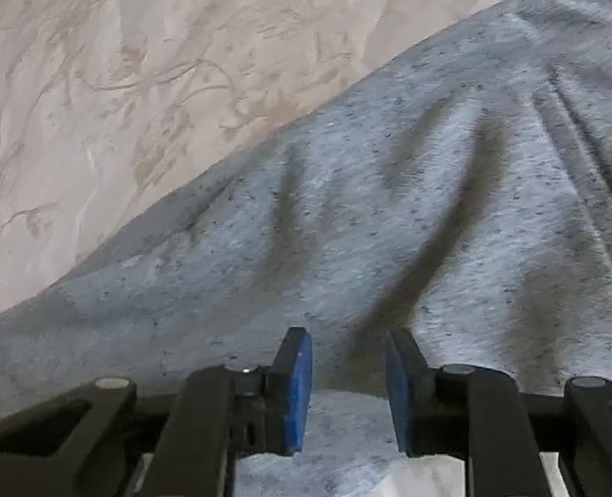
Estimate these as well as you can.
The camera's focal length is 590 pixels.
- estimated depth of pixel (x=16, y=349): 39.0 cm
- spatial distance pixel (x=16, y=364) to pixel (x=451, y=171): 32.5 cm
- depth of pixel (x=143, y=256): 32.2 cm
- range to pixel (x=515, y=226): 23.2 cm
- d_depth(pixel (x=16, y=364), pixel (x=354, y=274)): 12.5 cm
- pixel (x=354, y=274) / pixel (x=515, y=226) distance: 7.3 cm
- estimated 3D distance, pixel (x=143, y=256) to pixel (x=16, y=349): 15.5 cm
